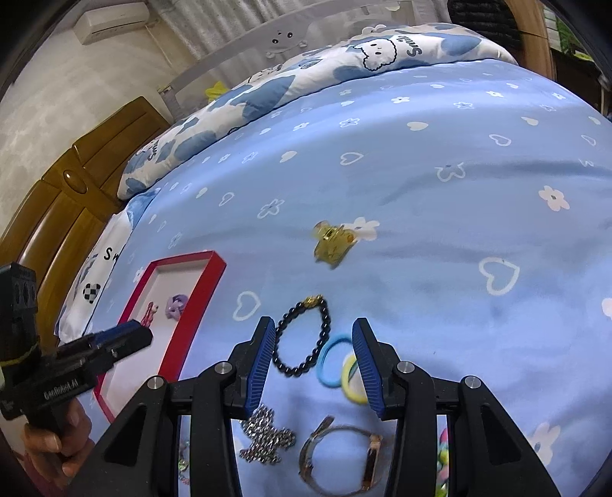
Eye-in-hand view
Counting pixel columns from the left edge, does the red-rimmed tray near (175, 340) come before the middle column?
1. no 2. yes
2
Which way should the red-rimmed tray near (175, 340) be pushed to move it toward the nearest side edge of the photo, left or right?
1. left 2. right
1
